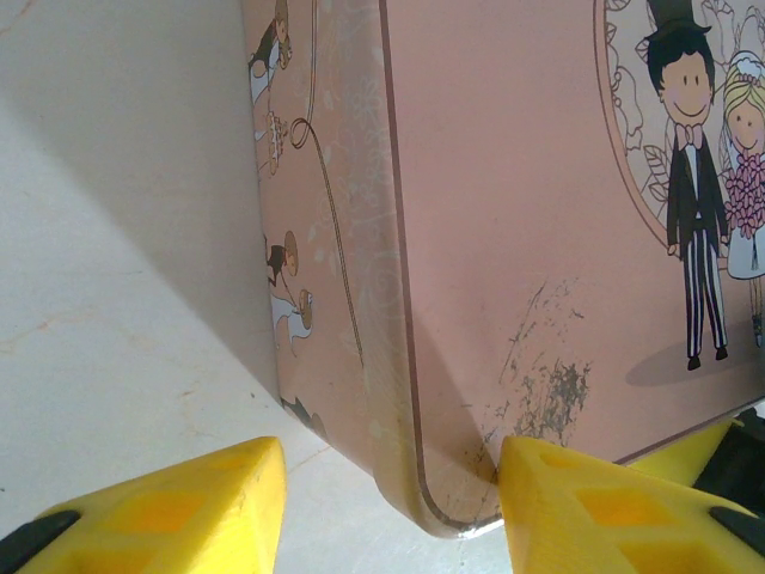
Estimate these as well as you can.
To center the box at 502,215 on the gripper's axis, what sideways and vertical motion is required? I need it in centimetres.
Right by 2.4 centimetres, up by 4.1 centimetres

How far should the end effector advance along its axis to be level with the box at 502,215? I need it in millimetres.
Roughly 30 millimetres

